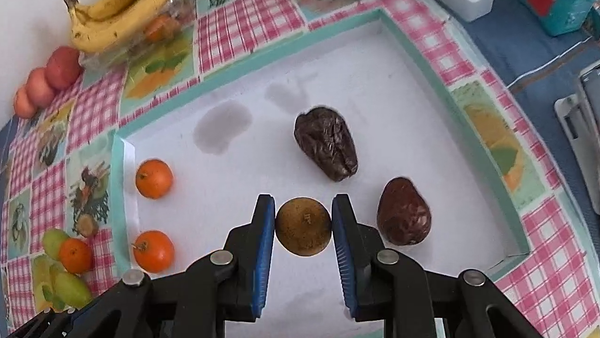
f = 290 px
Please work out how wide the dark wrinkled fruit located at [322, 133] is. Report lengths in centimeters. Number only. 3.4
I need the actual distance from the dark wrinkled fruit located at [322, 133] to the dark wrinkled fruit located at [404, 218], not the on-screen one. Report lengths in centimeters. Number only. 7.8
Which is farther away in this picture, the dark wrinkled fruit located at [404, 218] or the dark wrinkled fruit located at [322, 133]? dark wrinkled fruit located at [322, 133]
